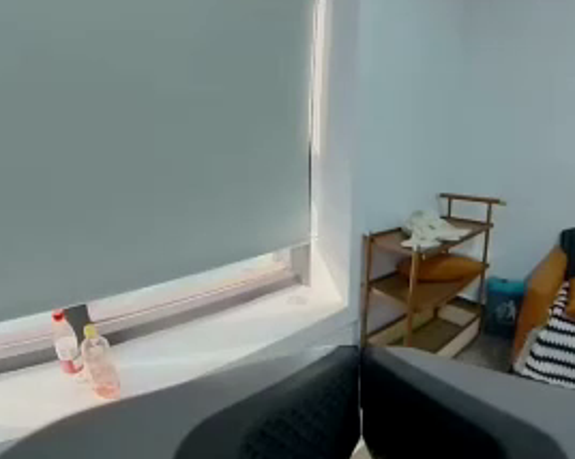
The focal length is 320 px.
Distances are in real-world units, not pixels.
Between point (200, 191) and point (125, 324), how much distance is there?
60.8 centimetres

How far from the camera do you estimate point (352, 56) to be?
1.19 m

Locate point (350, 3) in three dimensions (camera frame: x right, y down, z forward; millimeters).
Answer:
(228, -940, 1142)

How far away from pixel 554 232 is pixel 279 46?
195.5 centimetres

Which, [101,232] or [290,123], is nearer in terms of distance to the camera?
[101,232]

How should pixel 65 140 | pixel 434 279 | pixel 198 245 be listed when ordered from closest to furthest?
pixel 65 140, pixel 198 245, pixel 434 279

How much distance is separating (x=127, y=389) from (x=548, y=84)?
2572mm

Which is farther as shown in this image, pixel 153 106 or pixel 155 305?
pixel 155 305

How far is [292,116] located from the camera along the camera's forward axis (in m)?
1.34

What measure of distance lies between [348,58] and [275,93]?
1.101ft

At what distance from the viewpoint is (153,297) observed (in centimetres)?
135.9

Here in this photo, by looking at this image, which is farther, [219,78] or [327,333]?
[327,333]

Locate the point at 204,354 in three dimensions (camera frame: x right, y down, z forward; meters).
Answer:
(-0.308, 0.457, 1.193)

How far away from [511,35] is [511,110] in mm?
516

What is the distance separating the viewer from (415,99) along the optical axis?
1.50 m

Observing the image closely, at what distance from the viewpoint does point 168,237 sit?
3.773 feet

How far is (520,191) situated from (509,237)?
0.32m

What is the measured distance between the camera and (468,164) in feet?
6.49

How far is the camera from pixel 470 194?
2.01 m

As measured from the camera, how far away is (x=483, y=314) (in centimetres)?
183.6

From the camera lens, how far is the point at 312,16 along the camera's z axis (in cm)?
126.2

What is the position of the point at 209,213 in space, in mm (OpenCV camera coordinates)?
(-290, -56, 1224)

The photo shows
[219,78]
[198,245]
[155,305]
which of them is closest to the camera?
[219,78]
